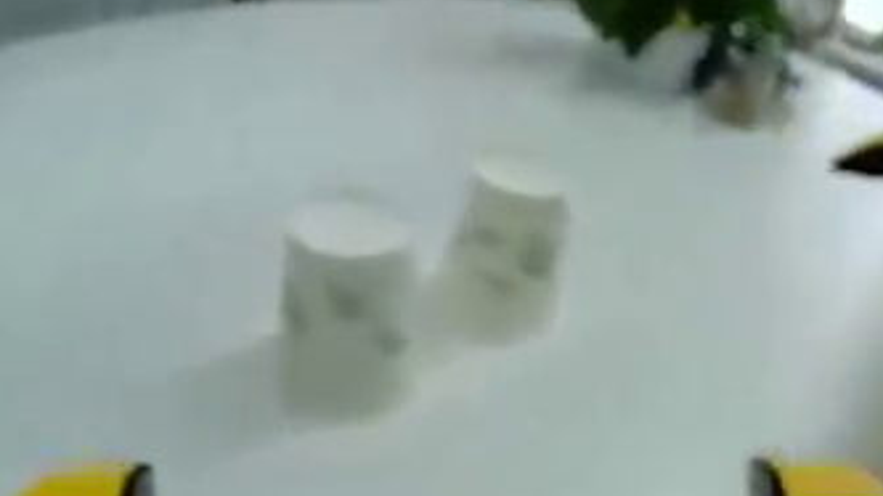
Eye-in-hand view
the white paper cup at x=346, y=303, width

5.6 cm

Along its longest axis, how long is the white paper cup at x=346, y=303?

10.1 cm

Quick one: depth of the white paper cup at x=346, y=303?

21.8 cm

